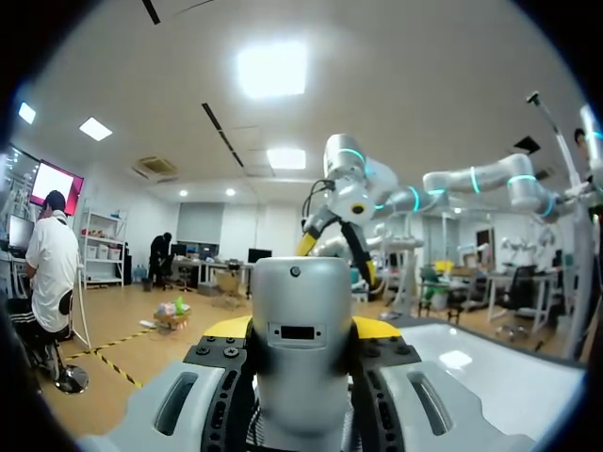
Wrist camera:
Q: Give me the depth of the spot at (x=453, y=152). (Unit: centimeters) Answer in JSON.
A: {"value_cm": 227.0}
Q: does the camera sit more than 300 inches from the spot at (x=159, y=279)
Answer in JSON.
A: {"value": false}
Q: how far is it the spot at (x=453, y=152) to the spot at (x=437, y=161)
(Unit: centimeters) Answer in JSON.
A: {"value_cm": 38.7}
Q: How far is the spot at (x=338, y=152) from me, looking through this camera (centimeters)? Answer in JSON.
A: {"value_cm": 44.4}
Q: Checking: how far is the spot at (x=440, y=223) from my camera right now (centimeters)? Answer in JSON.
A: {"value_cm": 421.8}
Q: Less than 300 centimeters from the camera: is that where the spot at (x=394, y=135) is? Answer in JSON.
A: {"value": true}
